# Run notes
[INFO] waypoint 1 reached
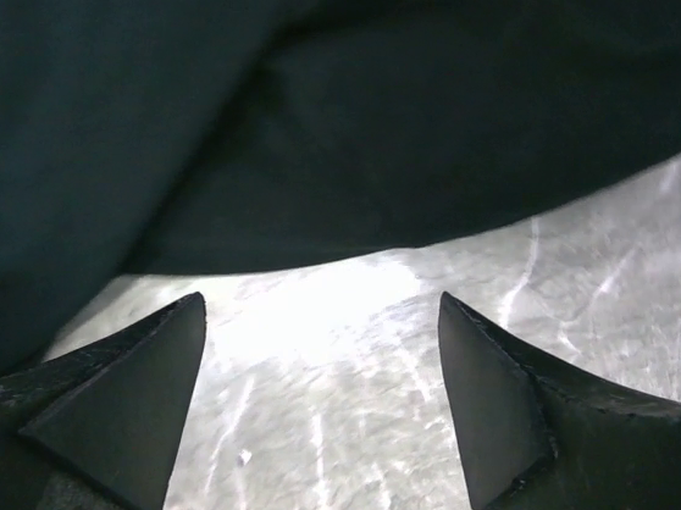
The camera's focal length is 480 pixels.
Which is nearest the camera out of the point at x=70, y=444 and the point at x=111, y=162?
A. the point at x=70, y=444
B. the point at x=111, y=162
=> A
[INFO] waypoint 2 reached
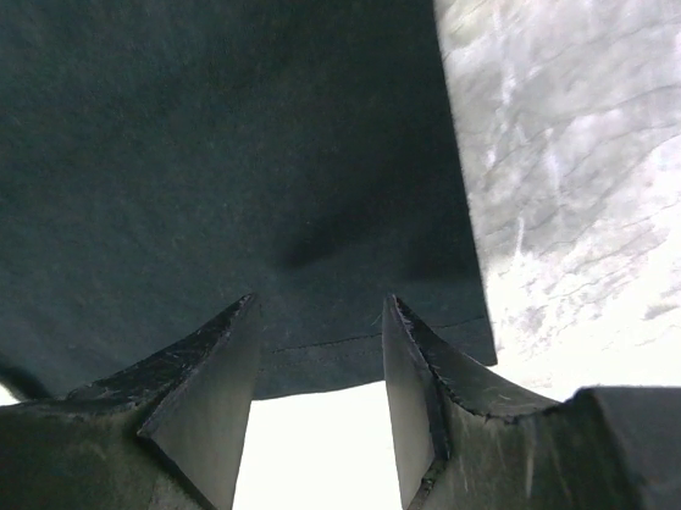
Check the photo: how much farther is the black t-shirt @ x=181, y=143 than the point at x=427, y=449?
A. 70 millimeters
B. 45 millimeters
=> A
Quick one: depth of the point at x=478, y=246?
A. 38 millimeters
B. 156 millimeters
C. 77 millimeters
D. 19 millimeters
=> B
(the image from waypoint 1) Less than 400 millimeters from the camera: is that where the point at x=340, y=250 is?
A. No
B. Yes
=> B
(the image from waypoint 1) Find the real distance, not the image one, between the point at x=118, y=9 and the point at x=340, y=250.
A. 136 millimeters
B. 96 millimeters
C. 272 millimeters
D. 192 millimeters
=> A
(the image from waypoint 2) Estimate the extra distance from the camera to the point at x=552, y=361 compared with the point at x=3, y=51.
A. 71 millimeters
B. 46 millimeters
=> B
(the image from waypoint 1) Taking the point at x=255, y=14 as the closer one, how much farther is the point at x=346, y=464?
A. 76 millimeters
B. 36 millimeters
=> A
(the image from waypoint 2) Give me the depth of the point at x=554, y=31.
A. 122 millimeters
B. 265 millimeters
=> A
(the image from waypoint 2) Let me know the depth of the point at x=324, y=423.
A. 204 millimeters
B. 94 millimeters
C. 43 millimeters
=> A
